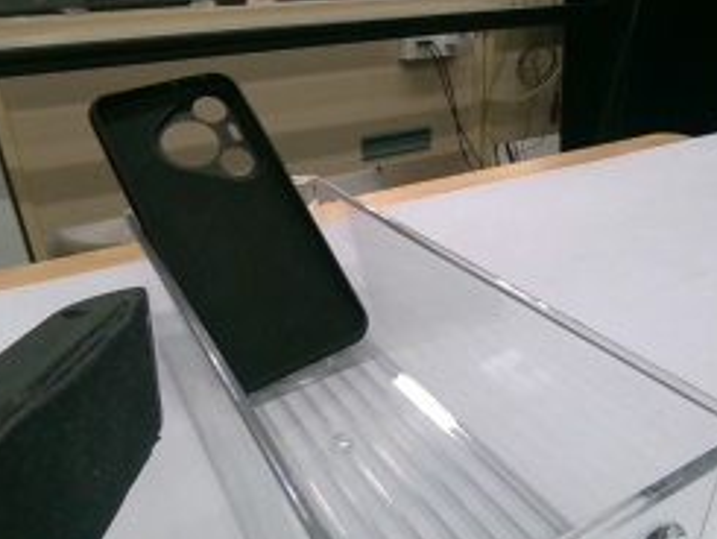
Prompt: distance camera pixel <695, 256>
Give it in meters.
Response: 0.397 meters

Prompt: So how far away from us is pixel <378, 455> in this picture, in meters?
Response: 0.248 meters

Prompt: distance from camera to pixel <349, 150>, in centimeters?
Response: 164.1 centimeters

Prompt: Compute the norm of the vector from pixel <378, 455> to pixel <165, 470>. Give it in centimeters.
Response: 8.6 centimeters

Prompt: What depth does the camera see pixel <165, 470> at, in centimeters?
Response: 25.6 centimeters

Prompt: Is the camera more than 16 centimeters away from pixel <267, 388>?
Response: yes

